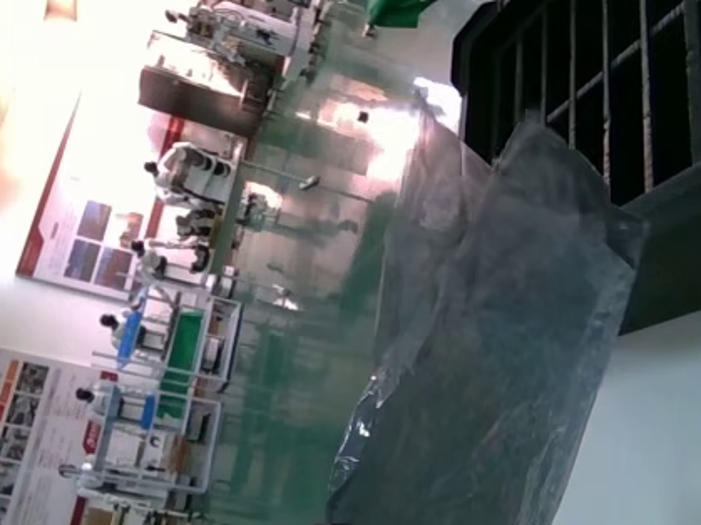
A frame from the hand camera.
the point at x=111, y=141 to the point at x=183, y=509 straight line (feet)	13.9
depth difference (the point at x=552, y=10 farther than the point at x=619, y=9) (feet)	0.3
farther item, the point at x=188, y=504 vs the point at x=81, y=10	point at x=81, y=10
the point at x=24, y=313 camera depth (feet)	22.2
the point at x=111, y=141 z distance from camera (feet)	24.8
